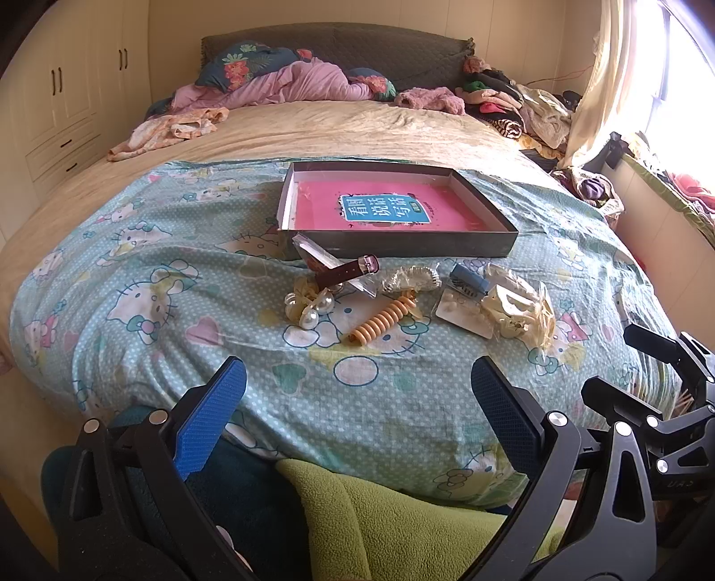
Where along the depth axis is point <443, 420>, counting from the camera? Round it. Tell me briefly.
8 in, roughly.
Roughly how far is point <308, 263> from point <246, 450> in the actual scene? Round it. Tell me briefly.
Around 7 in.
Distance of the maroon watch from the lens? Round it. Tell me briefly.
9 in from the camera.
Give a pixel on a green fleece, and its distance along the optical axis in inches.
<379, 523>, 5 in
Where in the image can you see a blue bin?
This image doesn't seem to have a blue bin in it.
